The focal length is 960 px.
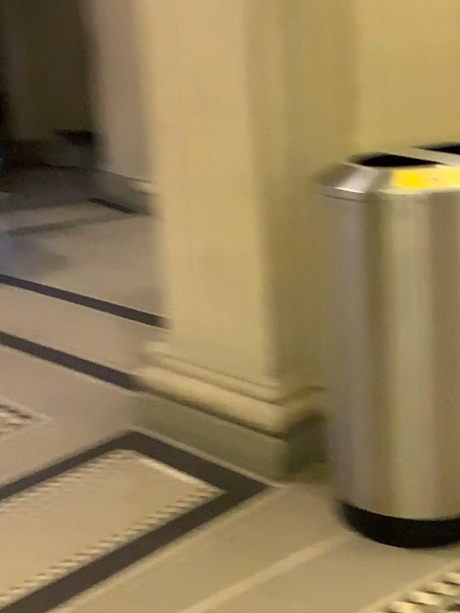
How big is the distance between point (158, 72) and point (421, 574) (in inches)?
64.9

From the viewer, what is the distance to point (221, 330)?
3.11 meters

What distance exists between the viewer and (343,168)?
8.08 ft

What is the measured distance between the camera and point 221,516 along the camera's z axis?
2.80 meters

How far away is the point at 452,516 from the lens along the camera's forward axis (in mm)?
2635

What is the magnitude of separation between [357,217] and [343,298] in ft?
0.70

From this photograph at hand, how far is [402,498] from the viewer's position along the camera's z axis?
257 centimetres

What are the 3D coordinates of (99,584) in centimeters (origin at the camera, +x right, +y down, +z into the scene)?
(-33, 70, 253)

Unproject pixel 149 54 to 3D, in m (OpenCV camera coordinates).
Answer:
(-0.25, -0.79, 2.99)

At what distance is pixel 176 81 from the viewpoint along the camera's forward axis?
2907 millimetres

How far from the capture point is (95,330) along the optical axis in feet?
14.1

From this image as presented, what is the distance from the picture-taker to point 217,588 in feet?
8.12

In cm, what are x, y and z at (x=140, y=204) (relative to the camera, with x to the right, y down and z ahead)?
(-30, -35, 325)

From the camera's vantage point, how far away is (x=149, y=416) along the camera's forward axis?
11.2ft

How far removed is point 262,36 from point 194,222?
61 cm
